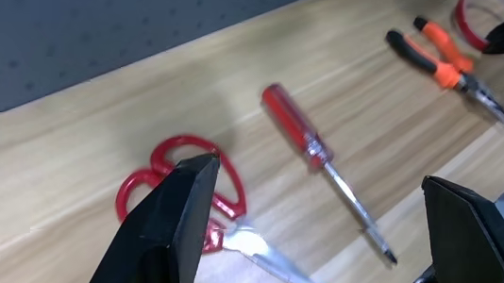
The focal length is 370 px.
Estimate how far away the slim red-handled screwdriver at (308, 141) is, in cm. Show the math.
Actual span ~ 15.5 cm
Opposite edges: (266, 87), (379, 232)
Span in the image = sqrt((379 - 266)**2 + (232 - 87)**2) = 184 px
Distance from the camera = focal length * actual span / span in the image = 370 * 15.5 / 184 = 31.2 cm
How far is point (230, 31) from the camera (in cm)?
37.6
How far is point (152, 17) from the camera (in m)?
0.301
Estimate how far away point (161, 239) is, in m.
0.080
